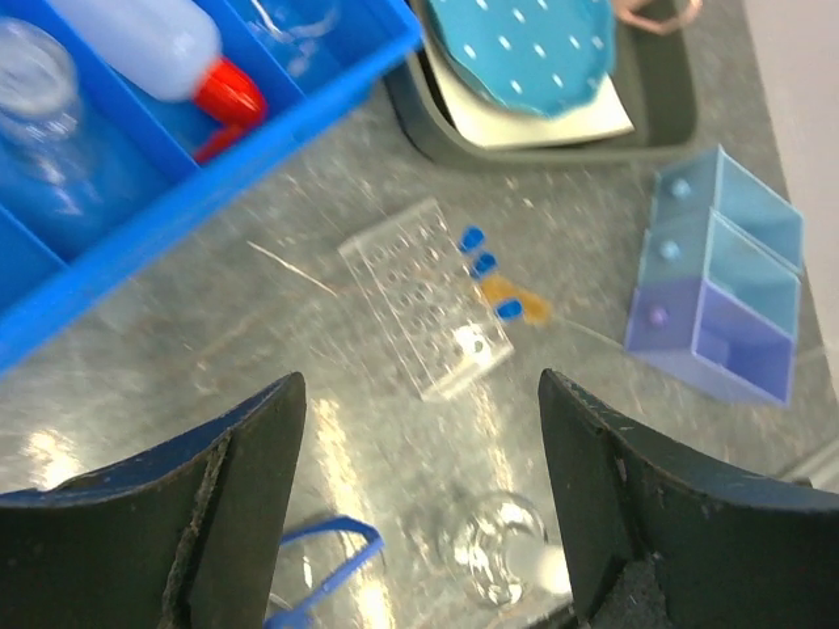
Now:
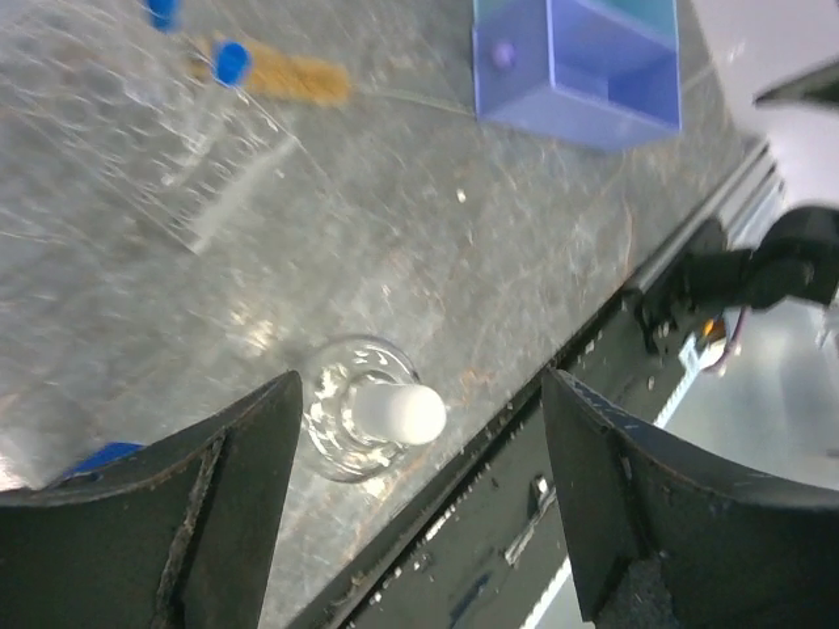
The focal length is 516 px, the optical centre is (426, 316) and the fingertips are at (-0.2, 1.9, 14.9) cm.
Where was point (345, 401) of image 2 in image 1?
[500, 542]
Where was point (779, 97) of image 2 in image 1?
out of view
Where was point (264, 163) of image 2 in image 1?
[486, 355]
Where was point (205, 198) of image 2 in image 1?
[442, 368]
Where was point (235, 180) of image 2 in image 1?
[465, 361]
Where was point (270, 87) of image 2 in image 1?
[499, 302]
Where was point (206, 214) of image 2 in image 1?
[439, 378]
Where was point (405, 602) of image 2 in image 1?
out of view
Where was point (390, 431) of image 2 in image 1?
[532, 576]
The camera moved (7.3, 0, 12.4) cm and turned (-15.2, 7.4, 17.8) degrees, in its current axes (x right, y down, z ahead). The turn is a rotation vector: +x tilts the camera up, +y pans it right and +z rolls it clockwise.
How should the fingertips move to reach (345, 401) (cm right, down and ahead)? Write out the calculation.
Match in image 1: (500, 542)
Lens distortion: small
With the camera's turn undone = (500, 542) rotated by (15.2, -7.4, -17.8) degrees = (471, 372)
Parallax in x = 471 - 345 = 126 px
Pixels from centre = 471 - 426 = 45 px
Depth = (focal length · move right - pixels from centre · move ahead) / parallax = (516 · 7.3 - 45 · 12.4) / 126 = (3766.8 - 558) / 126 = 3208.8 / 126 = 25.5 cm
Right of the camera = (x - centre x) · depth / focal length = (345 - 426) · 25.5 / 516 = -4.0 cm
Down from the camera = (y - centre y) · depth / focal length = (401 - 316) · 25.5 / 516 = 4.2 cm
From the fingertips = (right, down, depth) - fingertips = (-4.0, 4.2, 25.5) - (-0.2, 1.9, 14.9) = (-3.8, 2.3, 10.6) cm
Would closing now pinch that exact spot? no
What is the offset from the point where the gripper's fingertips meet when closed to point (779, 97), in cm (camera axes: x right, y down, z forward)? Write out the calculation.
Match in image 1: out of view, so can't triangulate
Estimated depth ≈ 25.7 cm
Right of the camera ≈ 17.8 cm
Down from the camera ≈ -11.1 cm
From the fingertips = (right, down, depth) - fingertips = (17.8, -11.1, 25.7) - (-0.2, 1.9, 14.9) = (18.0, -13.0, 10.8) cm
Would closing now pinch that exact spot? no
